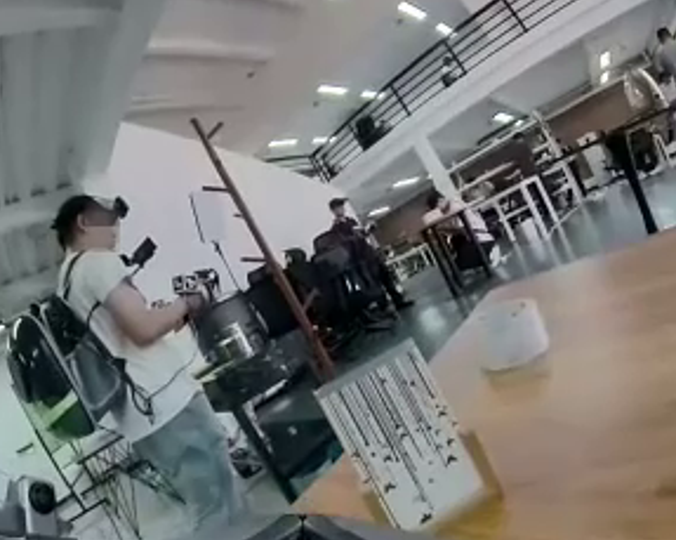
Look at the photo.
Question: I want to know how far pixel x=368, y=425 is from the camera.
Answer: 25.4 centimetres

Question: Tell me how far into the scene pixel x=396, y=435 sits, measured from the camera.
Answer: 25.3 centimetres

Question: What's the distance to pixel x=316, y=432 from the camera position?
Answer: 158.0 centimetres

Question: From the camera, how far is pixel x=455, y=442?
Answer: 25.4 centimetres

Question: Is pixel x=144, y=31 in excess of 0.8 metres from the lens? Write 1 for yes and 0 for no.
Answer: 1

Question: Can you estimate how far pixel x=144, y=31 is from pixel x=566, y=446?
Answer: 229.3 centimetres

